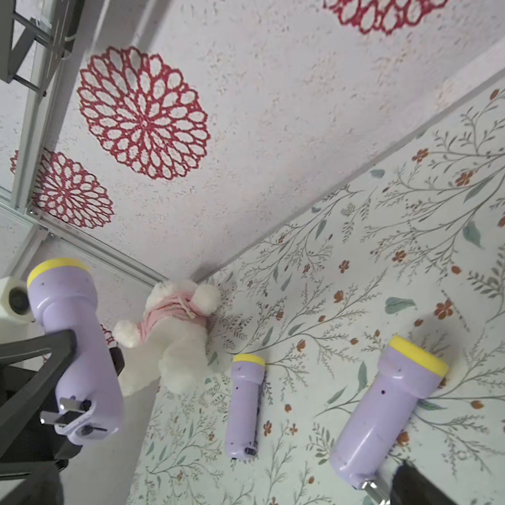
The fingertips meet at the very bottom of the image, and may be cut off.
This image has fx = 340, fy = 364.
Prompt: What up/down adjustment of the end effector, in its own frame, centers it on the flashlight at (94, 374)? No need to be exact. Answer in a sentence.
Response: The up/down move of the end effector in its own frame that lines it up with the flashlight at (94, 374) is 4 cm down.

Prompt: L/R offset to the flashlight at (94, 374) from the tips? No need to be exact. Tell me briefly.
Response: About 8 cm left.

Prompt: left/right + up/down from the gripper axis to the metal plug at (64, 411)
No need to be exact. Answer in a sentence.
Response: It's 9 cm left and 5 cm down in the gripper's frame.

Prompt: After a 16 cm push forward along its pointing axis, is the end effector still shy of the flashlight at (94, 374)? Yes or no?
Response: no

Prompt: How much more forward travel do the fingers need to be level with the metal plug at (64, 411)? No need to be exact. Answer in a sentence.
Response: I'd say 8 cm.

